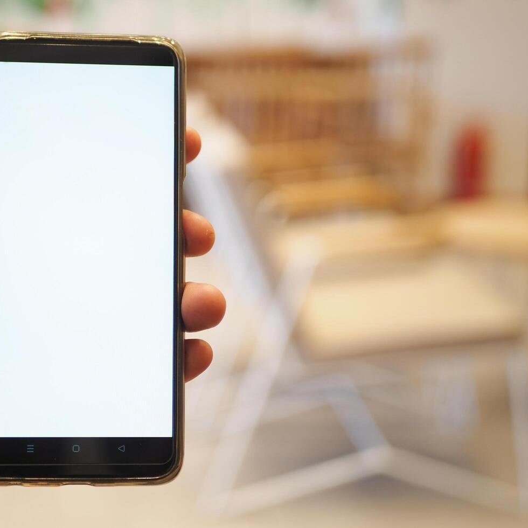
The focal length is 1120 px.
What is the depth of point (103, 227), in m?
0.413
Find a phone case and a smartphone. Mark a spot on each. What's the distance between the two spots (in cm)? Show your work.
Phone case: pixel (181, 266), depth ≈ 41.8 cm
Smartphone: pixel (80, 261), depth ≈ 41.0 cm
Difference across the image ≈ 3.7 cm
Depth difference = 41.8 − 41.0 = 0.8 cm
Straight-line distance = √(difference across the image² + depth difference²) = √(3.7² + 0.8²) = 3.8 cm
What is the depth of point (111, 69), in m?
0.419
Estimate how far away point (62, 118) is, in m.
0.414
